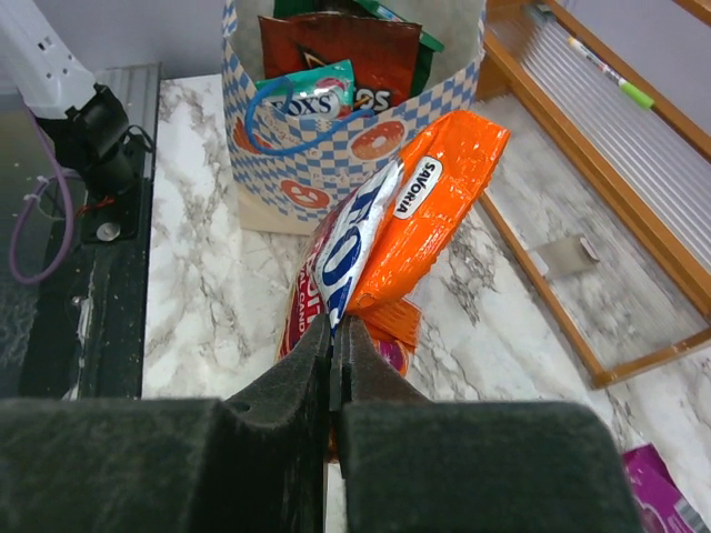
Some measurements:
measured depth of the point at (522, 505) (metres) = 0.030
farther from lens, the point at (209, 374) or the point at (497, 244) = point at (497, 244)
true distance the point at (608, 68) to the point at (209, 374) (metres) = 0.575
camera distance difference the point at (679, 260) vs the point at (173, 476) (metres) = 0.341
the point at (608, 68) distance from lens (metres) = 0.506
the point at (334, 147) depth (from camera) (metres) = 0.340
